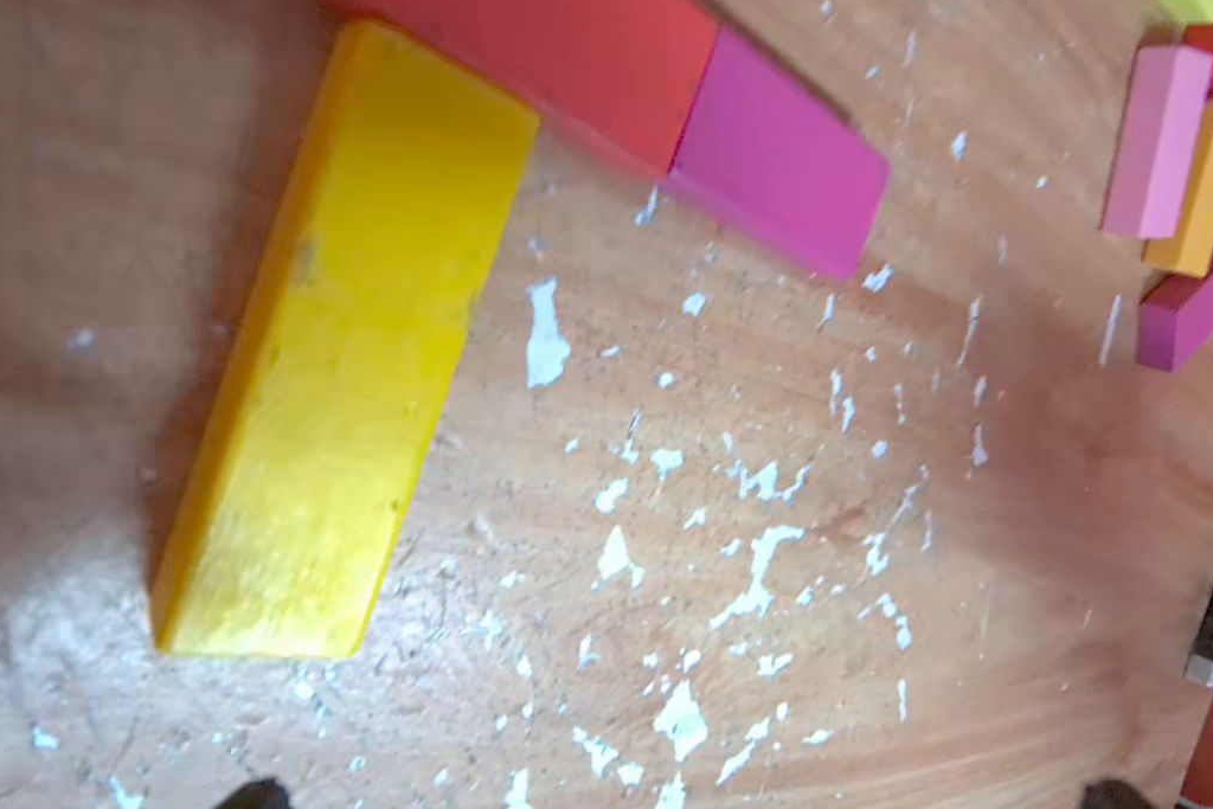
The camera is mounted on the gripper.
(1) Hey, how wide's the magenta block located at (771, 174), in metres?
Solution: 0.031 metres
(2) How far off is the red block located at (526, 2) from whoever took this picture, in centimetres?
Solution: 12.3 centimetres
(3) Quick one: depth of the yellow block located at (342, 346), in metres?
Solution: 0.119 metres
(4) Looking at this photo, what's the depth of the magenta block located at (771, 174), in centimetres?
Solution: 16.2 centimetres
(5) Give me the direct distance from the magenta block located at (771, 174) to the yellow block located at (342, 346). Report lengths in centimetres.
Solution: 8.8 centimetres
